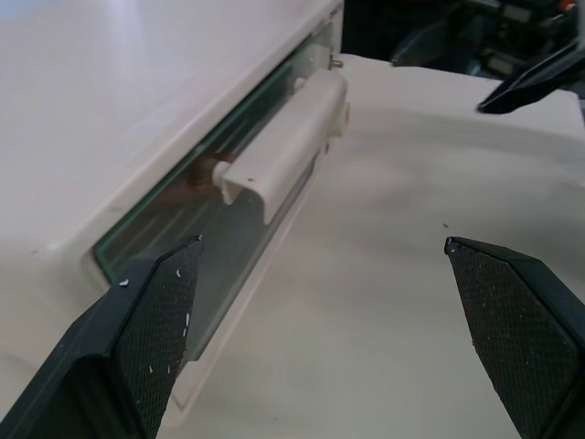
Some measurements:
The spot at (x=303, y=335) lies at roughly 11.0 inches from the camera.
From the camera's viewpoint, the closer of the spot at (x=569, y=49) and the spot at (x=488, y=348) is the spot at (x=488, y=348).
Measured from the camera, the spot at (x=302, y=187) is 14.2 inches away.
